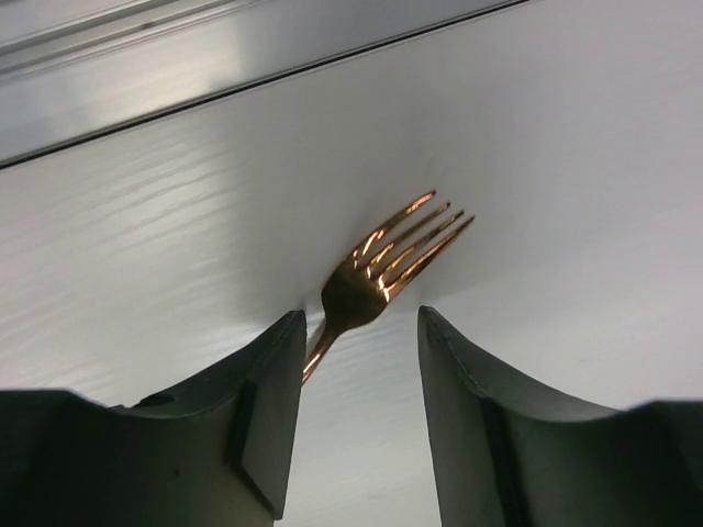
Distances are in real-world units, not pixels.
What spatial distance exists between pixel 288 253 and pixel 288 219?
0.037ft

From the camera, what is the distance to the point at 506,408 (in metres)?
0.064

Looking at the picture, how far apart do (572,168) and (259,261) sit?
0.339 ft

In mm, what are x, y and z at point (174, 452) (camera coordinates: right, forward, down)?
(-21, 49, 22)

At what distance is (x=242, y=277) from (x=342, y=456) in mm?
87

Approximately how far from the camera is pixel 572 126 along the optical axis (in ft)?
0.425

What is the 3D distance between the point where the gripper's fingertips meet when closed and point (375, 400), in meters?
0.036

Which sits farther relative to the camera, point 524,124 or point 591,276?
point 591,276

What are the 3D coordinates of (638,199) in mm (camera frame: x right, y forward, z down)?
(94, 142, -22)

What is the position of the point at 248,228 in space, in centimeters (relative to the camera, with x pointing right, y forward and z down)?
(-3.3, 13.1, -1.1)

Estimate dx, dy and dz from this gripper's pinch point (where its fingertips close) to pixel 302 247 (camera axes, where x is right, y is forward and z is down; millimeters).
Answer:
(-18, -14, -24)

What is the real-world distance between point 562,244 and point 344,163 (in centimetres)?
8.0

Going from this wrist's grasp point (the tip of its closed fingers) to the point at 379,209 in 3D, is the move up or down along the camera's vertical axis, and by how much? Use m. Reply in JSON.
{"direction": "up", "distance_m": 0.036}

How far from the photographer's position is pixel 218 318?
14.2 cm

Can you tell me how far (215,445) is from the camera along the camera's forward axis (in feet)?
0.198

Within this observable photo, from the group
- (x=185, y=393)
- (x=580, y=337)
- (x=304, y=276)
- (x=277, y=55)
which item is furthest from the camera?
(x=580, y=337)

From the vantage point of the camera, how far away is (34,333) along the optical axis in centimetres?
13.8

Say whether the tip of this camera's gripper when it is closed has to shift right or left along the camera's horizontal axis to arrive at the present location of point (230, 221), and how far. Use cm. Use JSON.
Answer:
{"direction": "left", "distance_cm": 3.9}

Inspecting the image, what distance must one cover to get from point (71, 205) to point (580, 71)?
153 mm

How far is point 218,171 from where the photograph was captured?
0.124 meters

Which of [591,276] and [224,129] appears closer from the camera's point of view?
[224,129]

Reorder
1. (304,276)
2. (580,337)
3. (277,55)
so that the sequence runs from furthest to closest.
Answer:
(580,337), (304,276), (277,55)

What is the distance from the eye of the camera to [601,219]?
5.63 inches

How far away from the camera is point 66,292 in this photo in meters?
0.133

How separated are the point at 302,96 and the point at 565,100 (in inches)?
3.04

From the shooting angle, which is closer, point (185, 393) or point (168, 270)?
point (185, 393)

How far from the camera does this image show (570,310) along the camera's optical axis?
0.513ft
